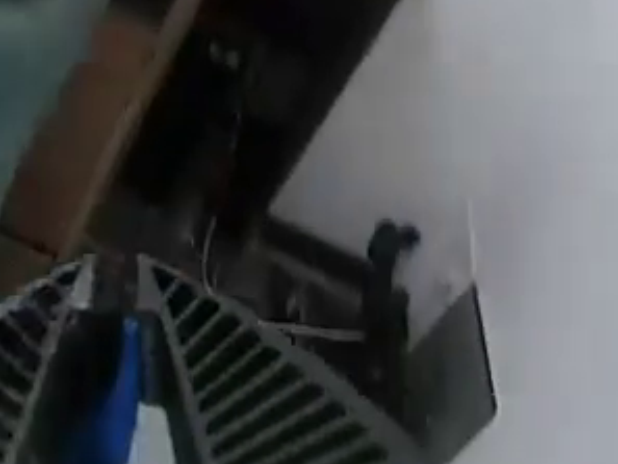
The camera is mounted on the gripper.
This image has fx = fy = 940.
In this picture, how far from the camera is point (371, 13)?

~5.6 ft

What depth would a depth sensor at the camera report for point (348, 78)?

~5.9 ft

distance from camera to point (400, 144)?

~6.2 ft

which one is more distant point (554, 452) or point (344, 225)

Point (344, 225)

Where along the depth axis is point (571, 346), counting from the camera?

~4.4 ft

Along the viewing direction, how far away is point (583, 452)?

~4.0 ft

Could you work out the distance between point (583, 452) and point (344, 225)?

~2.9 ft

